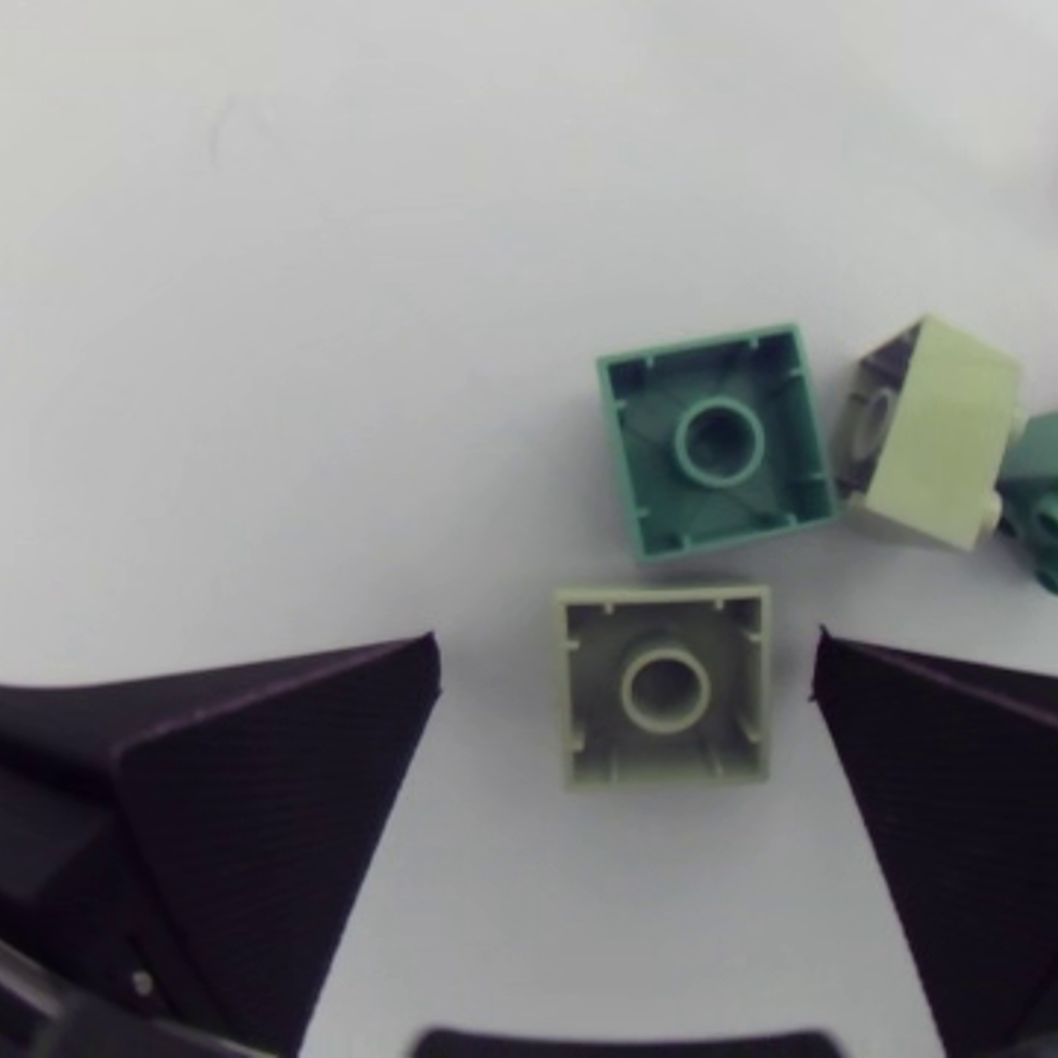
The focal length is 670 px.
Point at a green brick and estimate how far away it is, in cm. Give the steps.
Position in the image: (721, 442)
Edge pixels: (694, 341), (738, 542)
Apparent size = √((738 − 694)² + (542 − 341)²) = 206 px
Actual size ≈ 3.1 cm
Distance from the camera = focal length × actual size ÷ apparent size = 670 × 3.1 ÷ 206 = 10.1 cm
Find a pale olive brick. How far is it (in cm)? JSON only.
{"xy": [665, 683], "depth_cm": 10.1}
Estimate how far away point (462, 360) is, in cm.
12.0
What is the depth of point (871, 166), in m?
0.122
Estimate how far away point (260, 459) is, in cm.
11.9
